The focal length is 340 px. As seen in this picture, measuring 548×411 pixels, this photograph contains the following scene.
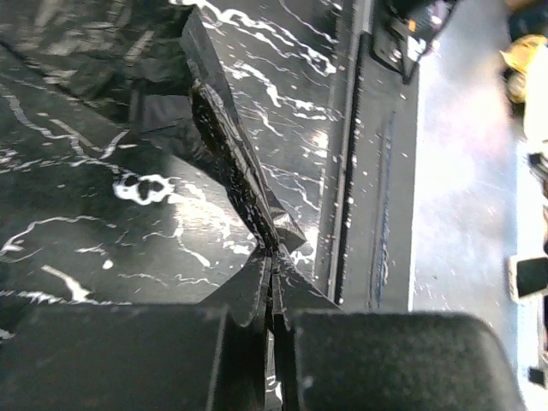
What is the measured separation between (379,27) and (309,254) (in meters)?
0.31

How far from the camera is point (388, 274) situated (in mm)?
414

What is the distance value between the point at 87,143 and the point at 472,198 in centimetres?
55.6

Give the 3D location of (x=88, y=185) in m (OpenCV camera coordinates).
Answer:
(-0.135, -0.017, 0.240)

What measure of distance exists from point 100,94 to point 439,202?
45.3 cm

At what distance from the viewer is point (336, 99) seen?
39.7 cm

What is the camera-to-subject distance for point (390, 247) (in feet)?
1.38

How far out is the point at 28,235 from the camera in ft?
0.72

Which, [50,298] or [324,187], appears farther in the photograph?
[324,187]

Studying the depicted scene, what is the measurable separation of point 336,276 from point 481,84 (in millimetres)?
488

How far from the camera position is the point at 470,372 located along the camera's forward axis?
31 mm

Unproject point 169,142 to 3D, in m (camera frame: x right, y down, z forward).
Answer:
(-0.087, -0.055, 0.275)

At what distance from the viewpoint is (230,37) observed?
0.32 m

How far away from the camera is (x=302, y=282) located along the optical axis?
9.7 centimetres

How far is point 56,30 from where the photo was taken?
0.770 feet

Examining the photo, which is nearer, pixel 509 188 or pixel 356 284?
pixel 356 284

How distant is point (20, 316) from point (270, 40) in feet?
1.04

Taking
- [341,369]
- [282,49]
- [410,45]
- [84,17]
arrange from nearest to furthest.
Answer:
[341,369], [84,17], [282,49], [410,45]

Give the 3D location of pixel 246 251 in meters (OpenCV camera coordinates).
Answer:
(-0.027, 0.039, 0.310)

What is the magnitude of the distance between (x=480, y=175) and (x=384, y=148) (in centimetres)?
25.7

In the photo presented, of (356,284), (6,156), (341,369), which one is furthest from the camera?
(356,284)

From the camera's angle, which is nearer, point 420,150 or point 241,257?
point 241,257

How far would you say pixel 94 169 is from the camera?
0.24 m
